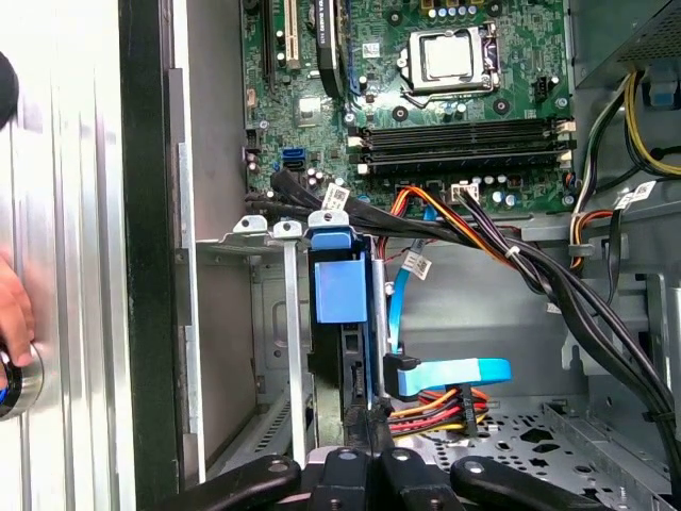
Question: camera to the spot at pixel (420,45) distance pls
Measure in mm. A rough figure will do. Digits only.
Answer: 315

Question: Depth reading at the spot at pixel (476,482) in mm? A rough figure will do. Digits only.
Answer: 100

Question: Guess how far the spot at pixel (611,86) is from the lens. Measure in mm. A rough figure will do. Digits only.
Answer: 314

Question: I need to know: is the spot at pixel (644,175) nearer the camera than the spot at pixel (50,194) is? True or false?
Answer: true

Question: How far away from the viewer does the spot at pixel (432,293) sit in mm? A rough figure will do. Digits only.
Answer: 332

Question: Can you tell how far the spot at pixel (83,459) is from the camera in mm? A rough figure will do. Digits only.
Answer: 357

